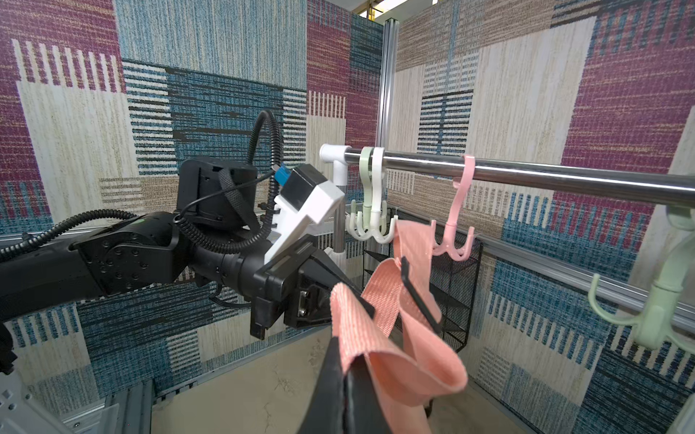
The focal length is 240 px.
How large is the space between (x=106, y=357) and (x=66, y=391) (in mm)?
89

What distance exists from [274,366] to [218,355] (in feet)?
0.608

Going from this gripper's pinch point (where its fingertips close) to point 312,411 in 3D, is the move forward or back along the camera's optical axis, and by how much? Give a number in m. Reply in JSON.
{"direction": "back", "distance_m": 0.033}

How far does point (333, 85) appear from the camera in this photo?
2.402 ft

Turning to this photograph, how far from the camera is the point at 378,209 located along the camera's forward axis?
0.352m

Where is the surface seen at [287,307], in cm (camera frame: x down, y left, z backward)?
(8.5, 5.5, -23.9)

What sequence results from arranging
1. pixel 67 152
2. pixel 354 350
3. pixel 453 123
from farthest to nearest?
pixel 453 123
pixel 67 152
pixel 354 350

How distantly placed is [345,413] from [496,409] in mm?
779

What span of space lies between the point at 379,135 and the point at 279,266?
0.725 m

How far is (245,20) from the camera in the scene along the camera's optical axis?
1.853 feet

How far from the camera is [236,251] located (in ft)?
0.813

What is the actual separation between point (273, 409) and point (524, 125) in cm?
83.4

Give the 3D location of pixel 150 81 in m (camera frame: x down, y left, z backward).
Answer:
(-0.255, 0.396, -0.501)

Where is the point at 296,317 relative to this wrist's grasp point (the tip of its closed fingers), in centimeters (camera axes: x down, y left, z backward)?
(4.1, 4.6, -13.9)

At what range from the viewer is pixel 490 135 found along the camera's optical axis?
1.913 feet

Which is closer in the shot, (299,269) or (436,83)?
(299,269)

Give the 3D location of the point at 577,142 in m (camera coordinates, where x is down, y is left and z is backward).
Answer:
(-0.128, -0.442, -0.459)

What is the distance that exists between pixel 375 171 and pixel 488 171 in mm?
133

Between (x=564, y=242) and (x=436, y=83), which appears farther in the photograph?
(x=436, y=83)

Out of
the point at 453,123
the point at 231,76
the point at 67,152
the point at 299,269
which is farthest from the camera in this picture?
the point at 453,123

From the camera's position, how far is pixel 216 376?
664 mm

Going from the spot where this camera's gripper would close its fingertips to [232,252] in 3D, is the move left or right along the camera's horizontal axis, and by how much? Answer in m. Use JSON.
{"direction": "left", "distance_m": 0.113}

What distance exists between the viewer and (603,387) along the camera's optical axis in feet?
1.590

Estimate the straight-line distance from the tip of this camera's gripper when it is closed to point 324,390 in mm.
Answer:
28

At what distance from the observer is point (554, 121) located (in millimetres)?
482

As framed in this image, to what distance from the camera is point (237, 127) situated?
0.613 meters

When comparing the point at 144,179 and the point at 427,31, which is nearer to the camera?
the point at 144,179
